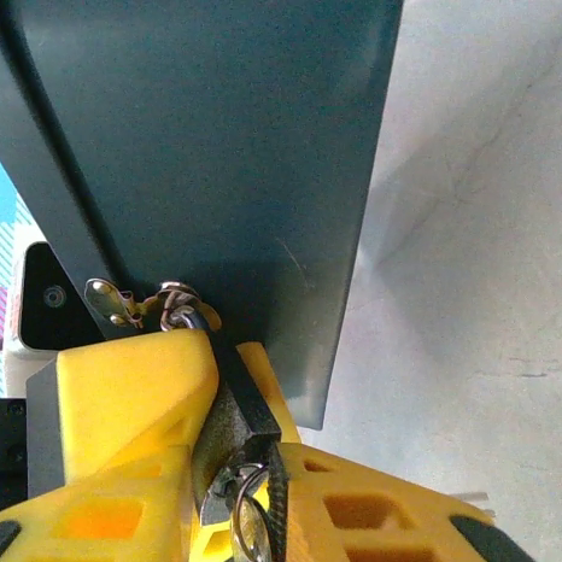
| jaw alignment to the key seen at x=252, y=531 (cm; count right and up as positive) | 0.4, -0.3 |
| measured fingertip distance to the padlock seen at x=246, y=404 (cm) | 1.4 |
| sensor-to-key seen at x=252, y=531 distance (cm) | 8.4 |
